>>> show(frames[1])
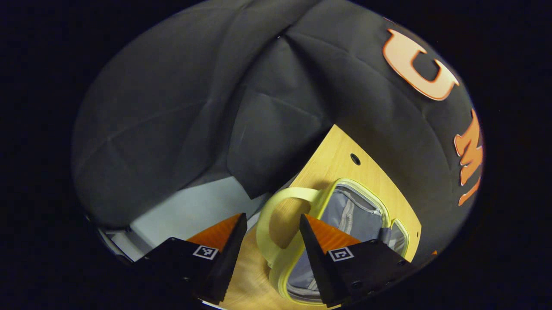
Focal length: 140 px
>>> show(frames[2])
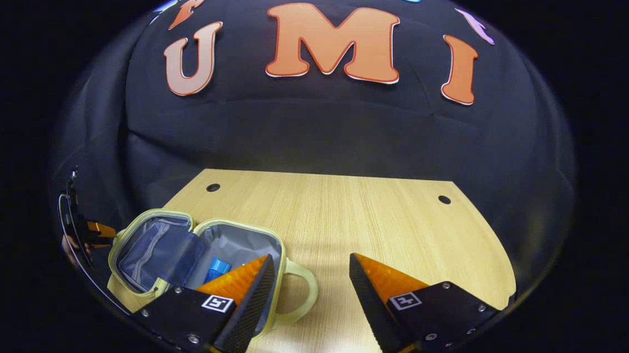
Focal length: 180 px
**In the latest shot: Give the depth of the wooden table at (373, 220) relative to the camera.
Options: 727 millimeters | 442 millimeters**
442 millimeters

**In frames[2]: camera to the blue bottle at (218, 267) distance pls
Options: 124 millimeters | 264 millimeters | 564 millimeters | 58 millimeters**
264 millimeters

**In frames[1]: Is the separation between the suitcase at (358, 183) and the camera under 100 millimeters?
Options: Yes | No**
No

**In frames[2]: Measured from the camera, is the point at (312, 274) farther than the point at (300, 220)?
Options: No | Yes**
No

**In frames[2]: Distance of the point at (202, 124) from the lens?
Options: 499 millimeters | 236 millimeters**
499 millimeters

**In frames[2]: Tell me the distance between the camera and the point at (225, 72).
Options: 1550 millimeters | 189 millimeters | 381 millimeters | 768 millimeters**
381 millimeters

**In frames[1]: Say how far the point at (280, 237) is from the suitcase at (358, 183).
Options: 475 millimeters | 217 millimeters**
217 millimeters

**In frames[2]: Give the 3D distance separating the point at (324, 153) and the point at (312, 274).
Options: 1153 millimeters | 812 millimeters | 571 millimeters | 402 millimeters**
402 millimeters

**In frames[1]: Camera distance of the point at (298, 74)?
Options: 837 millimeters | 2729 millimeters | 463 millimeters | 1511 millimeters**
463 millimeters

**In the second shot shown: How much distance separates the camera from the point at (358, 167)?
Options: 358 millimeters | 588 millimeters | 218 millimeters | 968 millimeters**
588 millimeters

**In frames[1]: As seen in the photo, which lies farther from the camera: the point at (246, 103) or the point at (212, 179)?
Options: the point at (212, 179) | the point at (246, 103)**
the point at (212, 179)

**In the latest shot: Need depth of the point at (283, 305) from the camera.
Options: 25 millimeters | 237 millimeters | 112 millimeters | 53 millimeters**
237 millimeters

